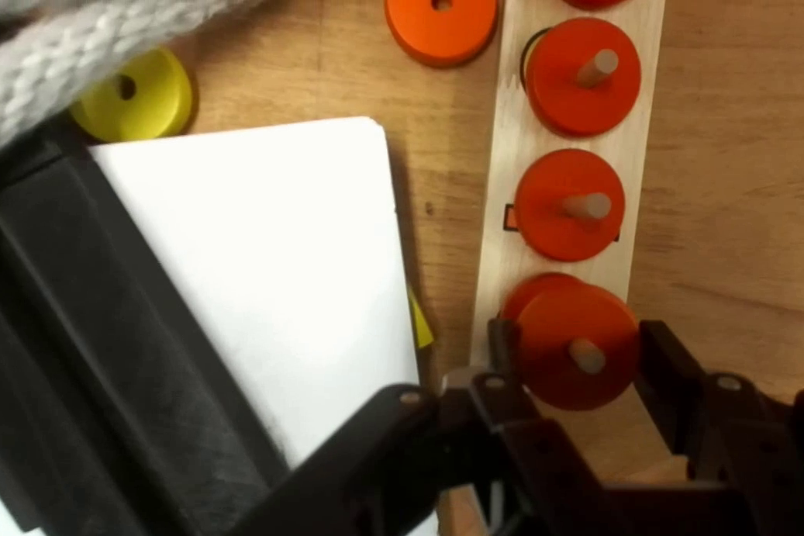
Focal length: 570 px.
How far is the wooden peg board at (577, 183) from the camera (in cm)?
19.7
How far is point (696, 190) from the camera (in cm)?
21.0
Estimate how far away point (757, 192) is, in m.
0.213
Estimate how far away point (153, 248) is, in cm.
17.3
